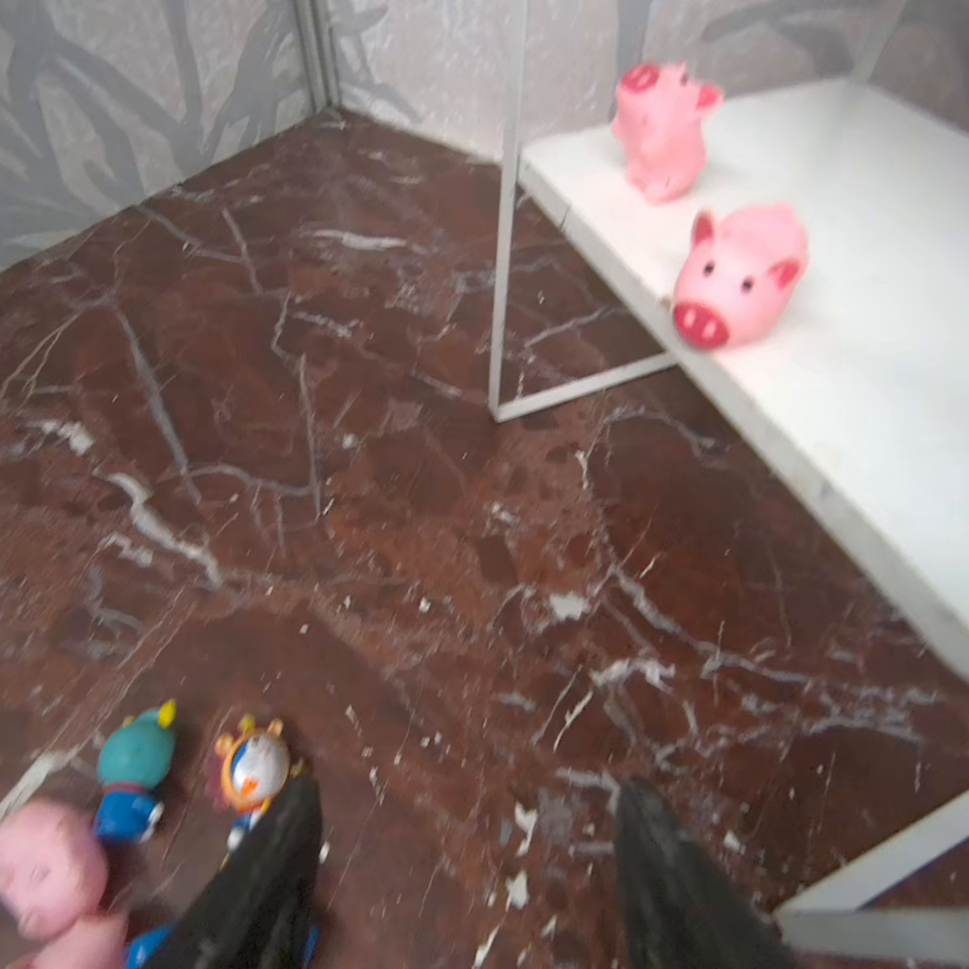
For a two-finger grasp, how wide is the pink pig at <660, 106>? No need to be exact. Tell me briefly.
Answer:
Approximately 3 centimeters.
